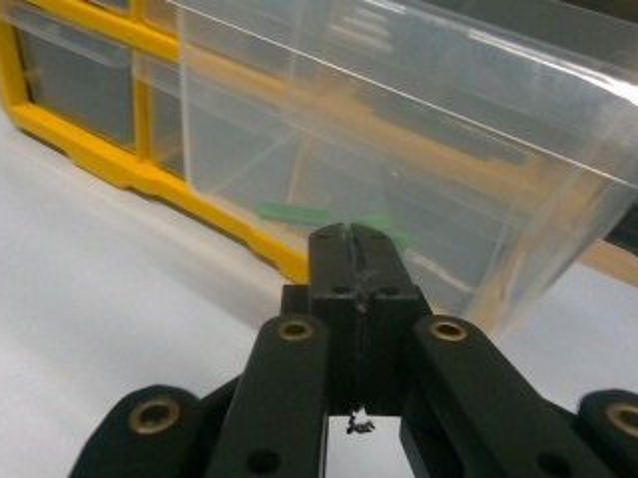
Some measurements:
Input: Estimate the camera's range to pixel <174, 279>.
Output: I'd say 0.266 meters.
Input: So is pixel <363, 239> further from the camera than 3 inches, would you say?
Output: yes
